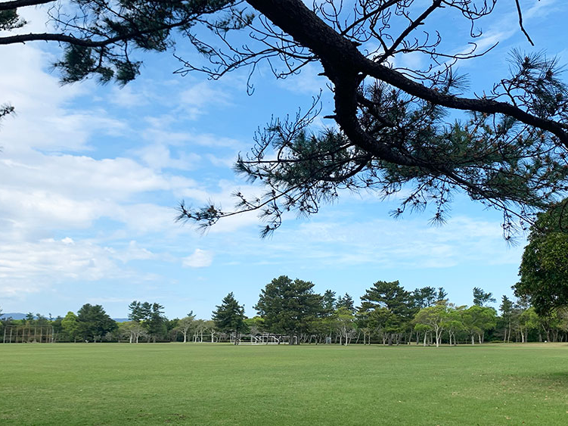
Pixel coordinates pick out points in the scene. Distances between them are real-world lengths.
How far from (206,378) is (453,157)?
11.4 metres

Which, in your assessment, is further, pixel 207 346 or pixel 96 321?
pixel 96 321

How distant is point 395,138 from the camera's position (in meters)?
3.66

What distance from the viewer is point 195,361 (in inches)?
821

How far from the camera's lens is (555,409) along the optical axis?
26.5 feet

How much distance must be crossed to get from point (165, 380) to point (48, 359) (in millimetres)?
11865

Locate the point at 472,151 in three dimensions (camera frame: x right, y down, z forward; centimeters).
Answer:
(146, -47, 365)

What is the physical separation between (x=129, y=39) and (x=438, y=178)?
9.28ft

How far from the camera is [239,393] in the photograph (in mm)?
10041

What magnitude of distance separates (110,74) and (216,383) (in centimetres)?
969

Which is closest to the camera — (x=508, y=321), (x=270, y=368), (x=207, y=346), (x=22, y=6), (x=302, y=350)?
(x=22, y=6)

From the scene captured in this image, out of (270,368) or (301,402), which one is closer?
(301,402)

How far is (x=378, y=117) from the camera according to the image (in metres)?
3.45

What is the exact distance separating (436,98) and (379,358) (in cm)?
2198

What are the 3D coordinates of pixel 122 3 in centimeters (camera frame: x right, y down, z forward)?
(-128, -166, 375)

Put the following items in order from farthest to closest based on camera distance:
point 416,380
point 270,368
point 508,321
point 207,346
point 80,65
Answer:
point 508,321, point 207,346, point 270,368, point 416,380, point 80,65

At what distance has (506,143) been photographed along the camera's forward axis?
3720 millimetres

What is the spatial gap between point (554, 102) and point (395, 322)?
4507cm

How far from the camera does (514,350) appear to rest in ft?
109

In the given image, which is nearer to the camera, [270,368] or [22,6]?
[22,6]

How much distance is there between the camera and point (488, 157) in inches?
144

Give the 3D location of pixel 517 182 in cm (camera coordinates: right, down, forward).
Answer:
(187, -24, 377)

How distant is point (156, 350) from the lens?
110ft
